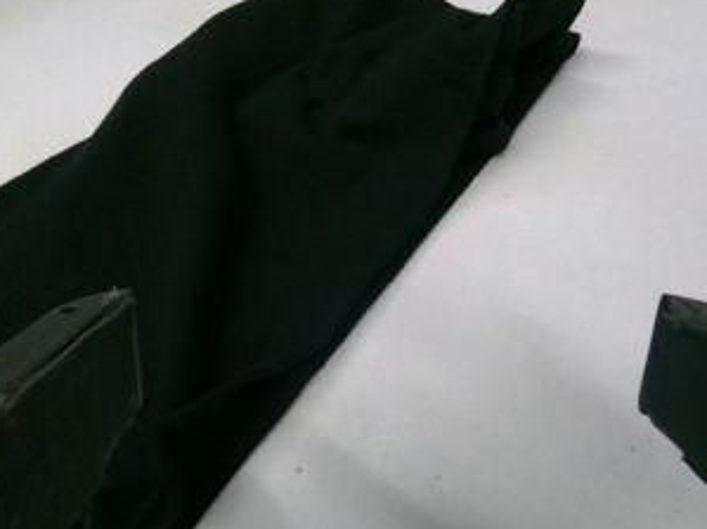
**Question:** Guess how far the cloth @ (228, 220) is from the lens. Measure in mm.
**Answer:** I'd estimate 210mm.

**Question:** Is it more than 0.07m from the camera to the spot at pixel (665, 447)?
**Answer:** Yes.

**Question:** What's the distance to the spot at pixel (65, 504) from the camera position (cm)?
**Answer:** I'd estimate 6.5cm.

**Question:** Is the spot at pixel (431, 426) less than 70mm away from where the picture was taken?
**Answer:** No.

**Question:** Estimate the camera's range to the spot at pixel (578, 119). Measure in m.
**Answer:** Roughly 0.238m from the viewpoint.

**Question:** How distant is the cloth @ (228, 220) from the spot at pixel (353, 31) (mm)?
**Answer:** 124mm or so.

